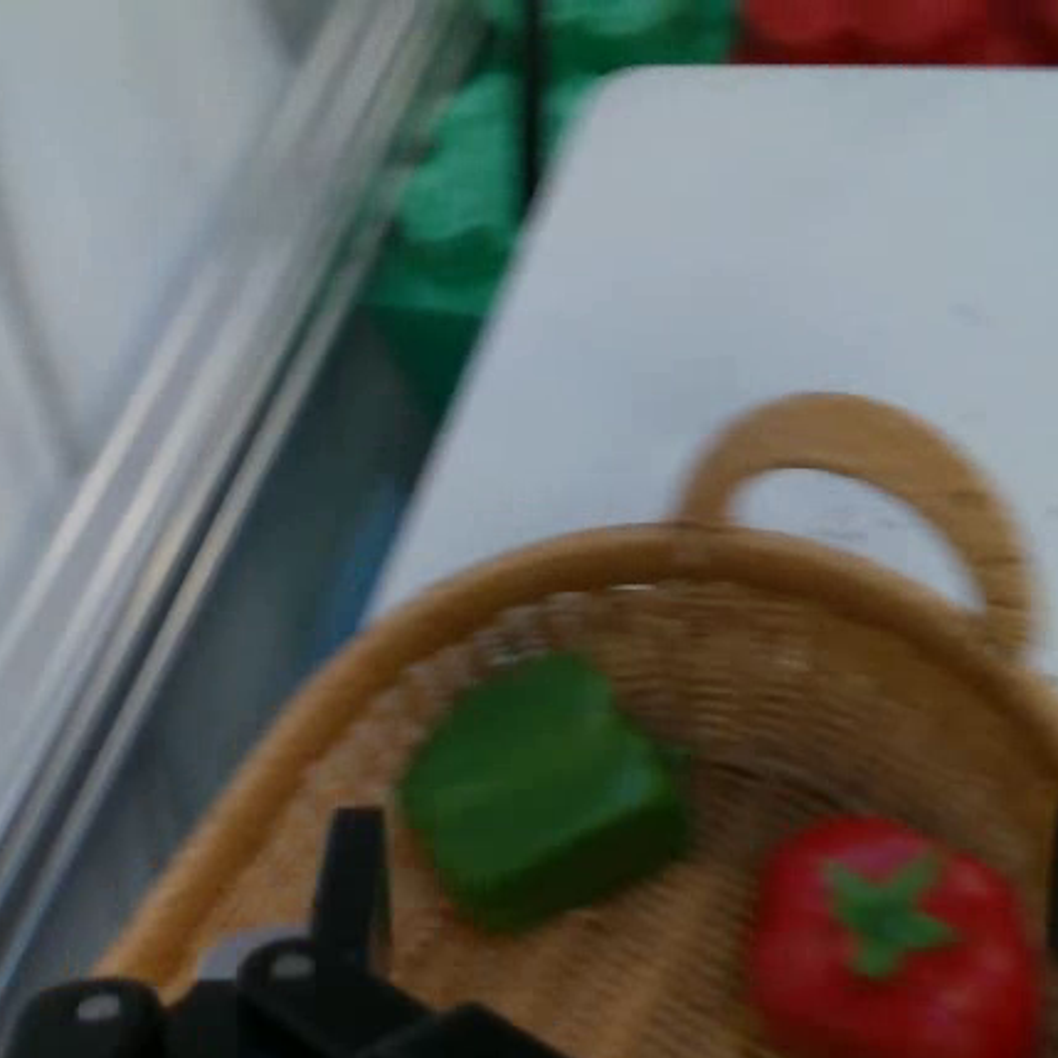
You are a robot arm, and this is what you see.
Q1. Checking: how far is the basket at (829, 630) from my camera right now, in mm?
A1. Close to 434 millimetres.

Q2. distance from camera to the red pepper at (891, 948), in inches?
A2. The camera is 15.0 inches from the red pepper at (891, 948).

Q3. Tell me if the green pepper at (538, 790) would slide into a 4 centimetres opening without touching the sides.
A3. no

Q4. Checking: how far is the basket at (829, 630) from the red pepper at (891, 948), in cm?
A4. The distance is about 9.5 centimetres.

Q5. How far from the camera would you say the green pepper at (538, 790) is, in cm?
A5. 41.8 centimetres or so.

